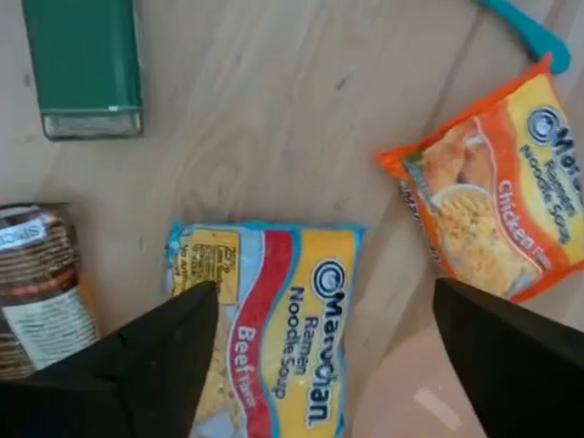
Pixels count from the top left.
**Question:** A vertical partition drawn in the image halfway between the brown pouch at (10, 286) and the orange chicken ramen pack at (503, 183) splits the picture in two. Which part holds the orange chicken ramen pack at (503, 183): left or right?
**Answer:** right

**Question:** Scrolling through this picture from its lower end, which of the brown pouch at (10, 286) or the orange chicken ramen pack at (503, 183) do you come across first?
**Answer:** the brown pouch

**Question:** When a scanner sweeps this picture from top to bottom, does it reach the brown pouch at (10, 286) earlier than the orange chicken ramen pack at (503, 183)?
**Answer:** no

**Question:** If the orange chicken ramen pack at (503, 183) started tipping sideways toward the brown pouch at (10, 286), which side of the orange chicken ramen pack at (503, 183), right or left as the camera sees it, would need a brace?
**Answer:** left

